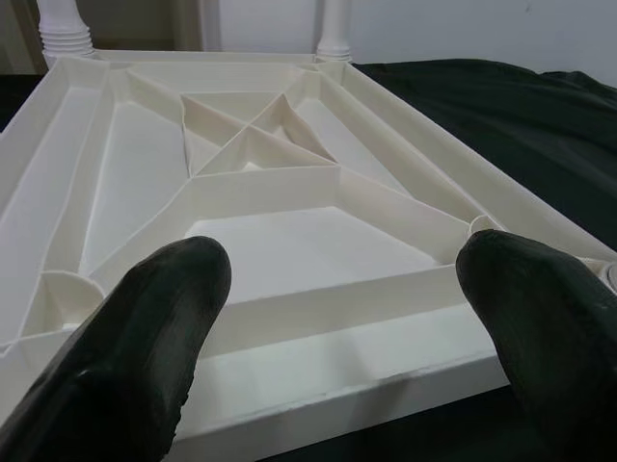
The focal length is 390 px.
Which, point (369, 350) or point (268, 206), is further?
point (268, 206)

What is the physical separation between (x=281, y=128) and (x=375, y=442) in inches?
10.65

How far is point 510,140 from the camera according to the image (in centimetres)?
41.5

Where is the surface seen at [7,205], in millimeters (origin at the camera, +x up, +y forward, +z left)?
(13, 186, 146)

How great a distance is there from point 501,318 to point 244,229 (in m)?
0.160

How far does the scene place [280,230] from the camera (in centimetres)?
22.5

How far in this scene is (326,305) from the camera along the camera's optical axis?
15.4 cm

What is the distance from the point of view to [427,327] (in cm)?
16.6

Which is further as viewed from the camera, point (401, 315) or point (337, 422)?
point (401, 315)

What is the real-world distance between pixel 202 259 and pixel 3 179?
0.552 ft

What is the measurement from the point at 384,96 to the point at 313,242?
221mm

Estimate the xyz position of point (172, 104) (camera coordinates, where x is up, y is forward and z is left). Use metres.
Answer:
(0.108, 0.331, 0.119)

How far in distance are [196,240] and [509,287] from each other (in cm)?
7.0

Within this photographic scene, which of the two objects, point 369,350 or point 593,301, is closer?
point 593,301

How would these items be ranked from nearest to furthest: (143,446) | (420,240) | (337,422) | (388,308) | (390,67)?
1. (143,446)
2. (337,422)
3. (388,308)
4. (420,240)
5. (390,67)

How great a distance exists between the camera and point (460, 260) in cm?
10.2

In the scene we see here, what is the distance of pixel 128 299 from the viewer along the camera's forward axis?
0.213ft

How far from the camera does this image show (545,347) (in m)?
0.070

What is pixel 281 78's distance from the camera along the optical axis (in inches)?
17.48

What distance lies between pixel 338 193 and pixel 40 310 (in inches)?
6.61

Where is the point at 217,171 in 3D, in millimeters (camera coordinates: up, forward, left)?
(37, 240, 58)

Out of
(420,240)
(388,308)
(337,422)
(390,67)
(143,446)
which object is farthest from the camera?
(390,67)

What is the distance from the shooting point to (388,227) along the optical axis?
0.234 metres
